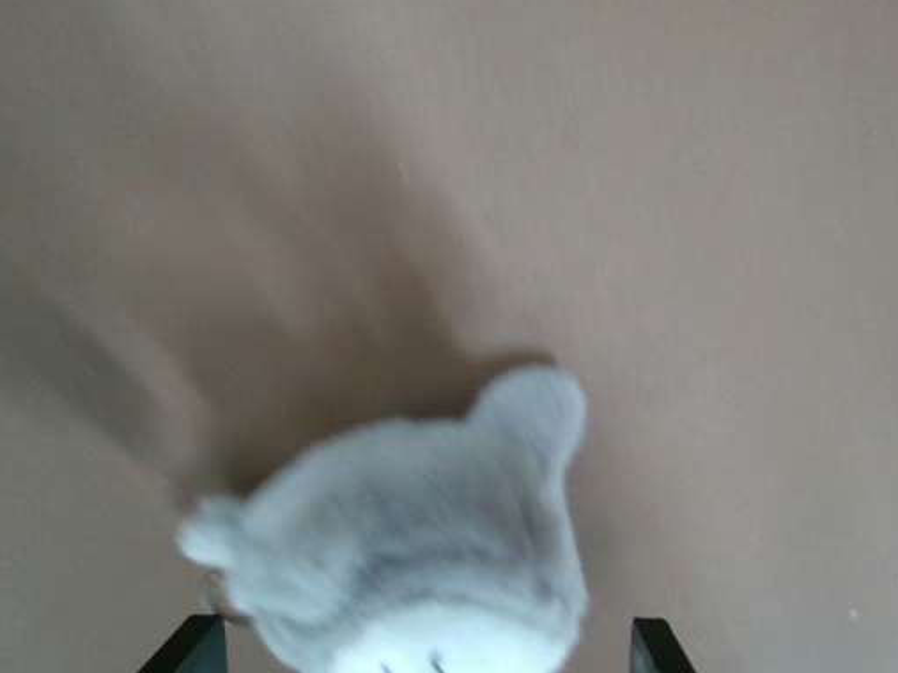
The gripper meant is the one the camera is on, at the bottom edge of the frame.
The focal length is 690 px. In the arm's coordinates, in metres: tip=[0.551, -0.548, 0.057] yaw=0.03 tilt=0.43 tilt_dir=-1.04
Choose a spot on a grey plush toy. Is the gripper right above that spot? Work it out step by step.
Grey plush toy: at (401, 565)
Going straight down, the gripper lands at: (418, 609)
Error right in the image ≈ -0.003 m
Error up in the image ≈ 0.009 m
Image right, in the arm's axes = (cos(yaw), sin(yaw)) = (cos(0.03), sin(0.03)) = (1.000, 0.030)
Image up, in the arm's axes = (-sin(yaw), cos(yaw)) = (-0.030, 1.000)
Move = error right * image right + error up * image up = -0.003 * (1.000, 0.030) + 0.009 * (-0.030, 1.000) = (-0.003, 0.009) m
Goal = tip + move = (0.551, -0.548) + (-0.003, 0.009) = (0.548, -0.539) m
Distance to move = sqrt((-0.003)^2 + 0.009^2) = 0.009 m
Lined up (within 0.02 m)? 0.009 < 0.02, so yes
